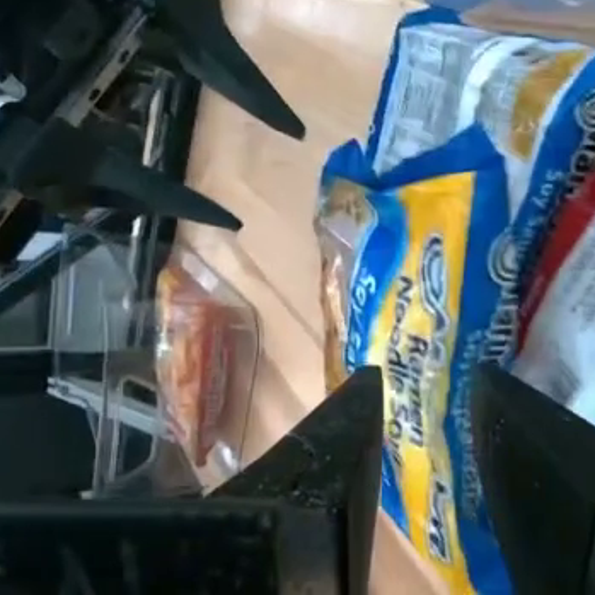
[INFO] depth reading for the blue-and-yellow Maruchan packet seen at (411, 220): 17.7 cm
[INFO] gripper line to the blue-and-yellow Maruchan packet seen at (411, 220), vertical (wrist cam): 1.4 cm up
